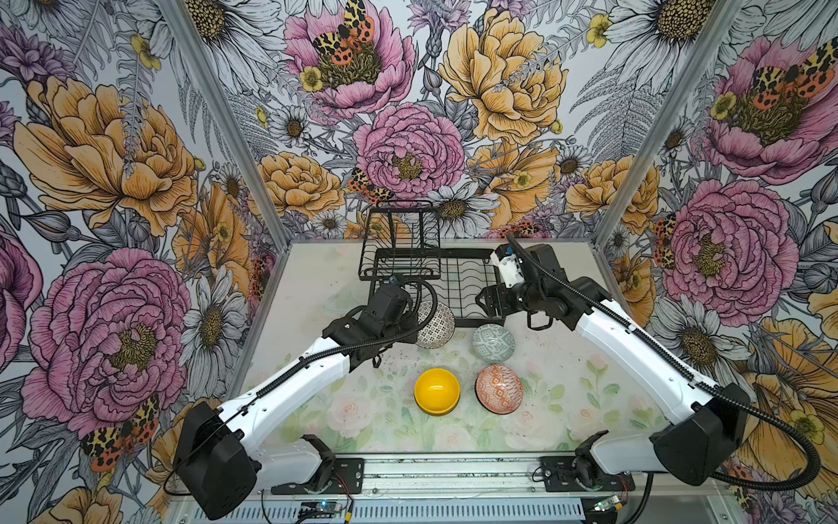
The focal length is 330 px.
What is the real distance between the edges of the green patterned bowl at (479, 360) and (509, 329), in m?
0.122
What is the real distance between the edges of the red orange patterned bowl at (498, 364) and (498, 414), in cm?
11.9
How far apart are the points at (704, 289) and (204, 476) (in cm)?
105.9
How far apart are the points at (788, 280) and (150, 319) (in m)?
1.246
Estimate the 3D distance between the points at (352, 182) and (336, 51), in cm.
37.1
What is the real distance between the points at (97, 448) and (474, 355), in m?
0.792
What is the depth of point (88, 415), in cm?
55.3
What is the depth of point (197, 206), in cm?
81.5
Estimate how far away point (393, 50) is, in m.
0.810
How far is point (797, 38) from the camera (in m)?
0.607
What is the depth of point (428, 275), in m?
0.813
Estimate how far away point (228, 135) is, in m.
0.919
